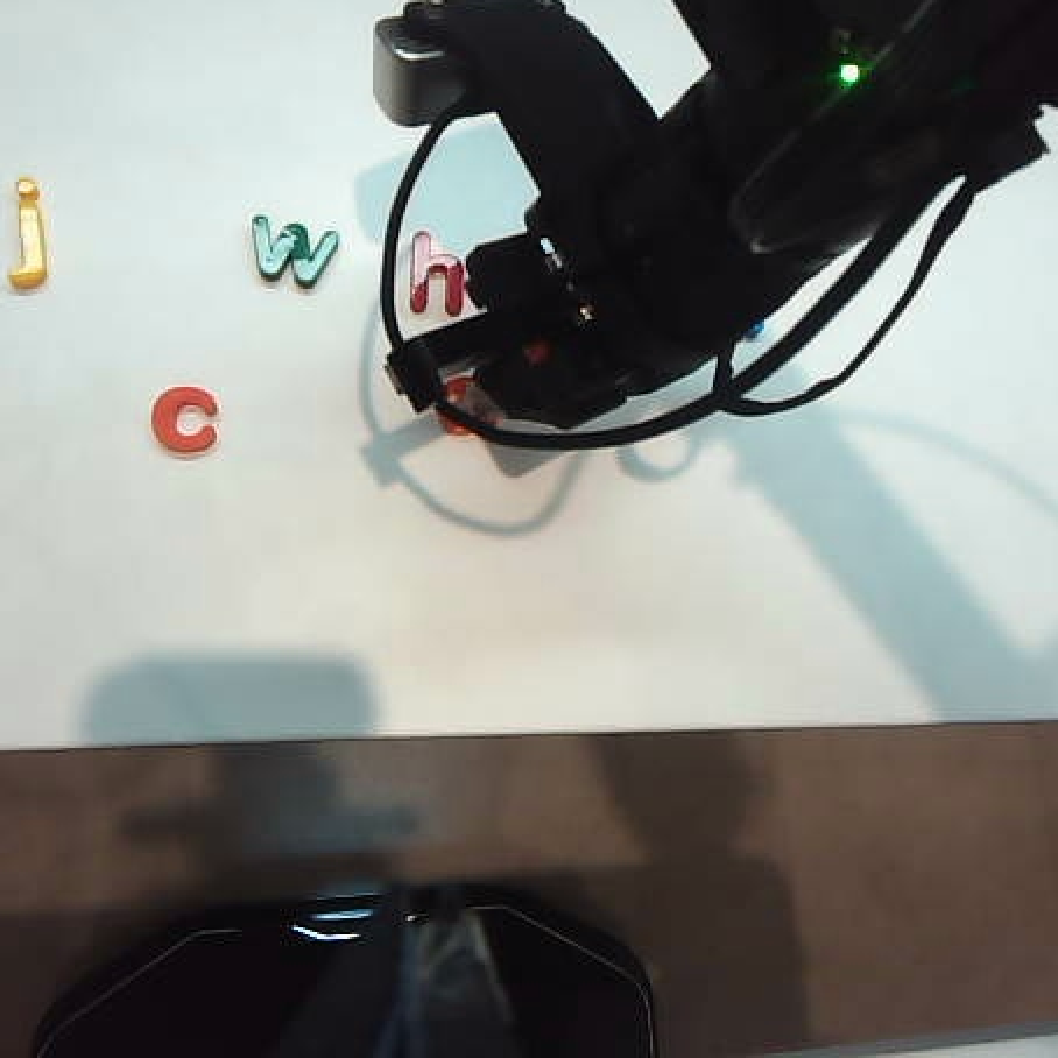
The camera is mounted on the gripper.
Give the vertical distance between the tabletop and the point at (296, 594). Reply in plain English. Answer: Its height is 0.0 inches.
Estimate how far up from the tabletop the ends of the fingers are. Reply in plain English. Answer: The tips are 11.0 inches up.
